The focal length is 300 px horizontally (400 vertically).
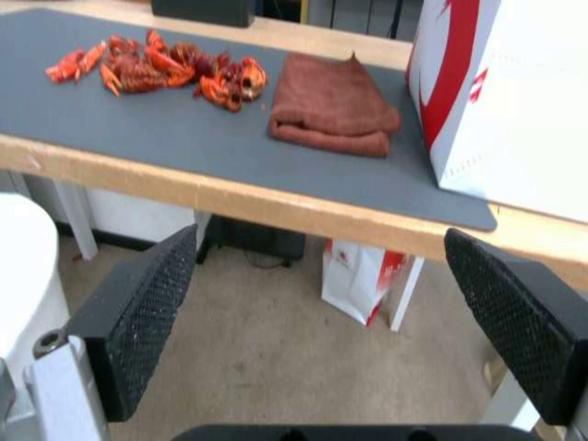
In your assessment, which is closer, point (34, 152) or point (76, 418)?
point (76, 418)

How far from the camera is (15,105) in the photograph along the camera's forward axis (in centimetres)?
32.4

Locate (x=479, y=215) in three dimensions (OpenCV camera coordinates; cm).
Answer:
(17.0, -0.4, 27.0)

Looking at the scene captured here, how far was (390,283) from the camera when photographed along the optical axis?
3.588ft

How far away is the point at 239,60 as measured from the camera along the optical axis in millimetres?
520

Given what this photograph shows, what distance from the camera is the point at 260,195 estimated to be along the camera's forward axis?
0.260 m

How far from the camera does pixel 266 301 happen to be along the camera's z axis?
46.78 inches

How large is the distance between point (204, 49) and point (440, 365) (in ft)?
3.504

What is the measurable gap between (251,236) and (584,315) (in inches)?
49.05

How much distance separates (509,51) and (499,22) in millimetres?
20

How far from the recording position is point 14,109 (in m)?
0.318

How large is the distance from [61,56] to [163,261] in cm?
50.4

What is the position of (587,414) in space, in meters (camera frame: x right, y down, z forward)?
(0.066, 0.033, 0.067)

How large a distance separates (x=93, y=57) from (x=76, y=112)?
0.141m

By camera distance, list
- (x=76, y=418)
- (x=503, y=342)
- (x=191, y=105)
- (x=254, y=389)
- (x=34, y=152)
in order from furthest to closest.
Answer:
(x=254, y=389) → (x=191, y=105) → (x=34, y=152) → (x=503, y=342) → (x=76, y=418)

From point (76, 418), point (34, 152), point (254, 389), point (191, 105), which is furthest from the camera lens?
point (254, 389)

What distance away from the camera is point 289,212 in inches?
10.29

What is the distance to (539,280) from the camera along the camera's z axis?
0.084 m

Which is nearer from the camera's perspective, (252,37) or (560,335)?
(560,335)

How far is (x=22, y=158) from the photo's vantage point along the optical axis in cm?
27.9

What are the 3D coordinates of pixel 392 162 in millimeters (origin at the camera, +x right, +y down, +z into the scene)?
(107, -48, 322)

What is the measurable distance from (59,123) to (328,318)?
3.278 feet

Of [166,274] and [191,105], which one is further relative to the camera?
[191,105]
